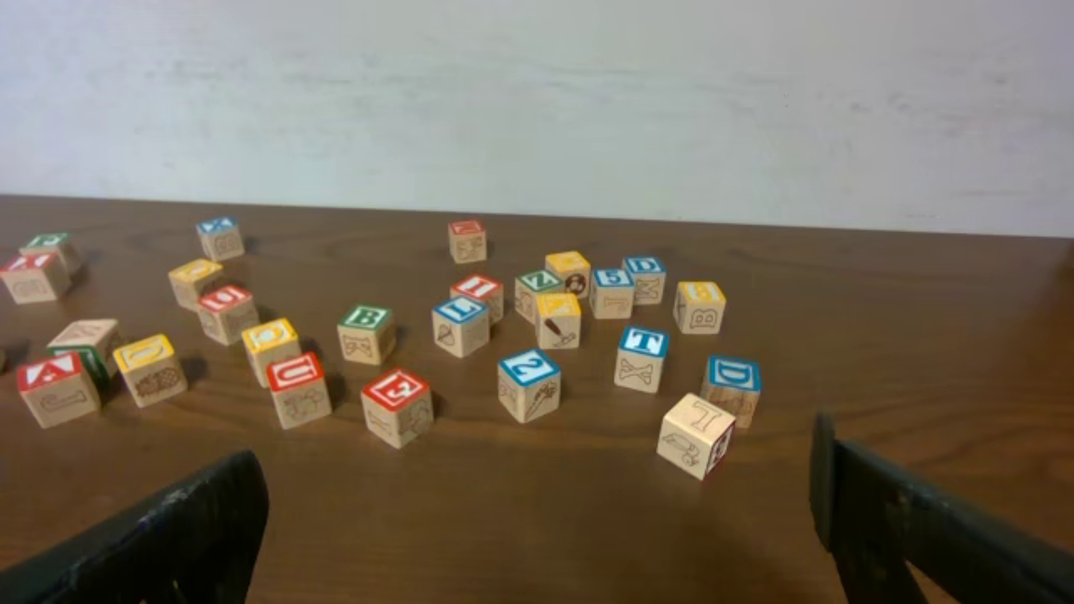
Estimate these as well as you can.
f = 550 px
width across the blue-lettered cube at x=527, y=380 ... 0.04 m
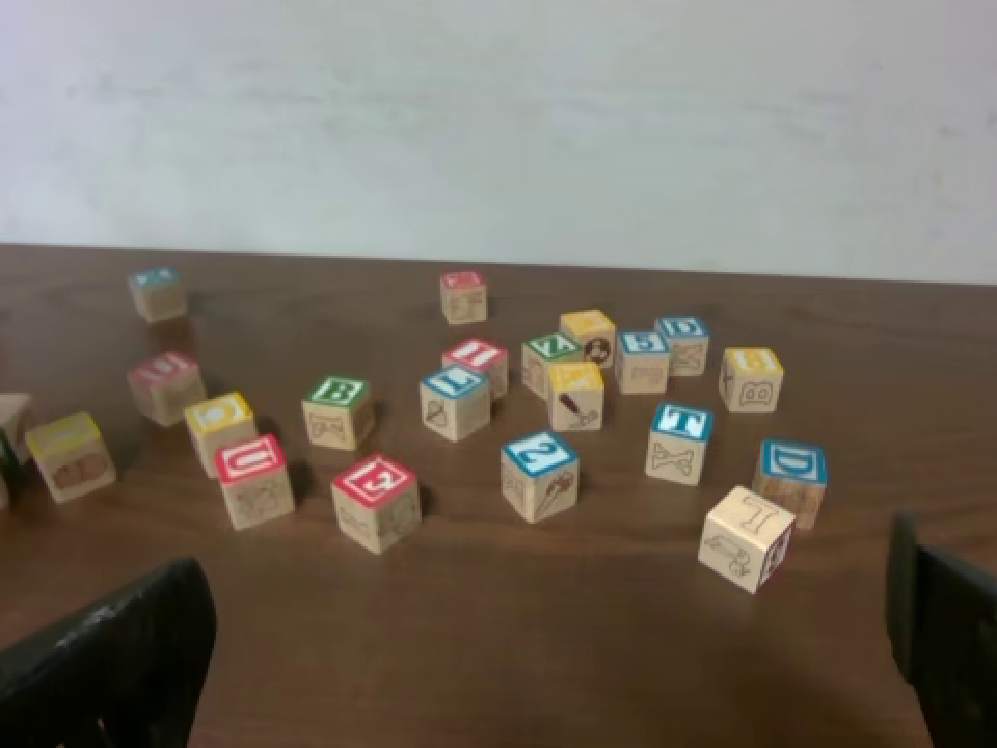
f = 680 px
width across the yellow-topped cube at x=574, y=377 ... 0.03 m
